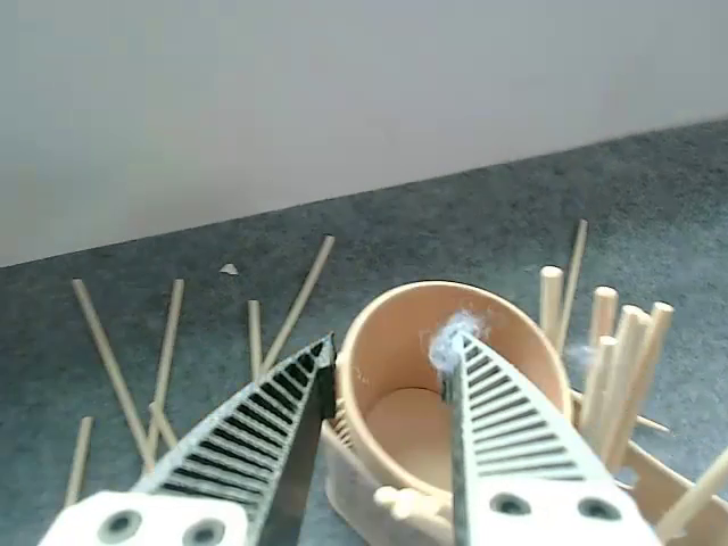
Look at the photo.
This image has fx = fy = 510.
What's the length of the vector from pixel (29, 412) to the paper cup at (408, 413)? Roughly 26 cm in a straight line.
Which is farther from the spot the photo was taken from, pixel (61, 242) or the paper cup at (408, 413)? That would be pixel (61, 242).
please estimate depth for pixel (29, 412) 33 cm from the camera.
